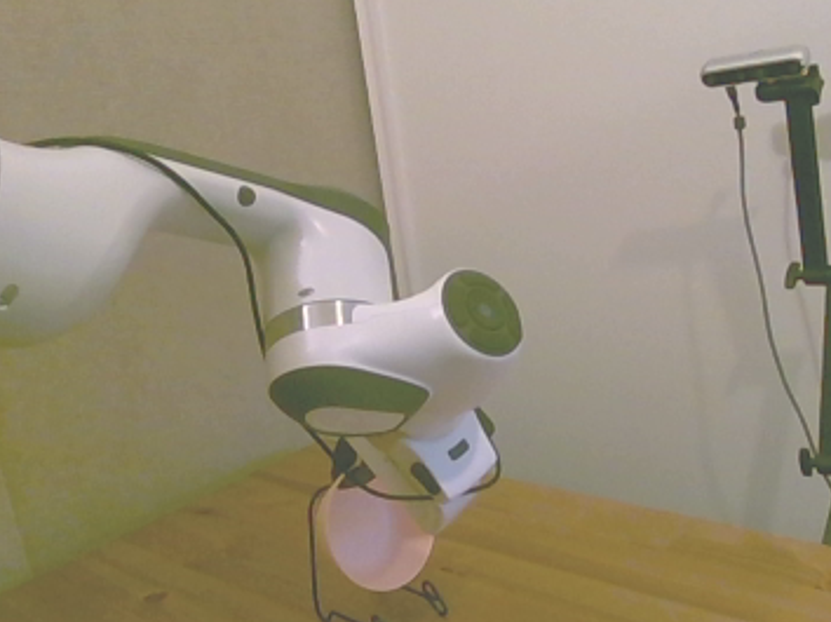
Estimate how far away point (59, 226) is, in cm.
46.8
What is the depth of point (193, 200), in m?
0.589
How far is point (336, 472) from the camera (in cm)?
88.9
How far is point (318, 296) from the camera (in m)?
0.629
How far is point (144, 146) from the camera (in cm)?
56.4
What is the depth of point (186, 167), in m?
0.582
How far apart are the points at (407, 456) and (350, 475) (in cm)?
15.6
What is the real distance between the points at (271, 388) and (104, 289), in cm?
15.5
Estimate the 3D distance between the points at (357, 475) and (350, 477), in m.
0.015
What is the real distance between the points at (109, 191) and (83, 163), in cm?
2.1
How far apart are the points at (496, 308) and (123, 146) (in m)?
0.262
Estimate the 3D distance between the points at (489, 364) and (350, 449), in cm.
26.0
